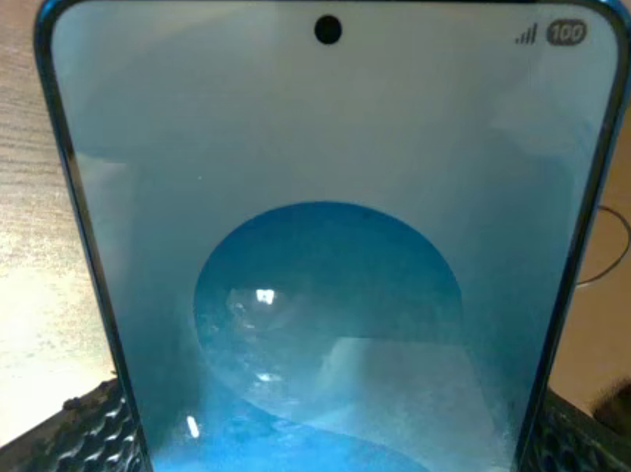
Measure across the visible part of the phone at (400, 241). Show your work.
Actual size ~ 7.6 cm
Opposite edges: (84, 241), (584, 241)
Size in the image = 584 - 84 = 500 px
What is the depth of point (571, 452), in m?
0.080
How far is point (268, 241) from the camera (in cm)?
7.3
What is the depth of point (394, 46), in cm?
6.0
